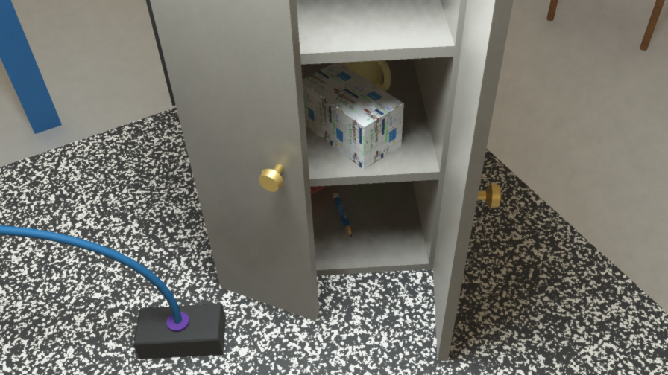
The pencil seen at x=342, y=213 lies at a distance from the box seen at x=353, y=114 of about 0.267 m.
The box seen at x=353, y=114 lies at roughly 0.840 m from the camera.
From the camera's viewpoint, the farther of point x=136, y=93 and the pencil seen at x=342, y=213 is point x=136, y=93.
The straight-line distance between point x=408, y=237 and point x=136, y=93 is 1.700 m.
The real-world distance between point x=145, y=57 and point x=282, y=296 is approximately 1.921 m.
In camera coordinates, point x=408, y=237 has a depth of 1.045 m.
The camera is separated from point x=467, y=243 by 0.730 m.
